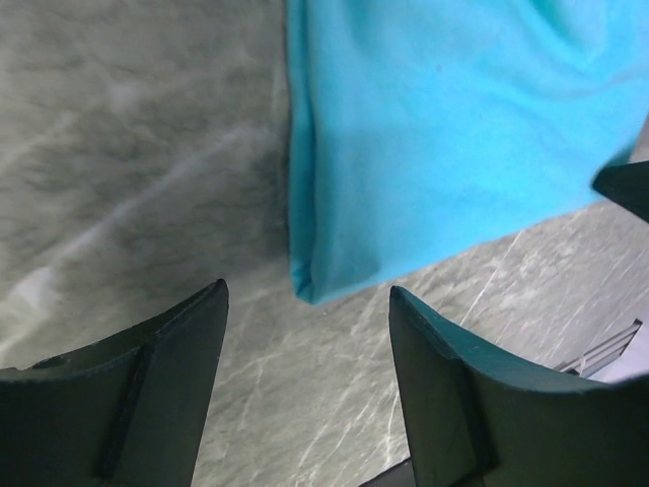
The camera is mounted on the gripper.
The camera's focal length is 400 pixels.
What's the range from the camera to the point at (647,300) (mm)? 585 millimetres
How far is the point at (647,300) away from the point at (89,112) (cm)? 73.6 centimetres
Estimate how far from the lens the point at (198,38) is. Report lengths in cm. 11.0 centimetres
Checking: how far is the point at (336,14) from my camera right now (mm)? 116 millimetres
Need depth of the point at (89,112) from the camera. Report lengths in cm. 10.5 centimetres
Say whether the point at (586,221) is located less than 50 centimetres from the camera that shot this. yes
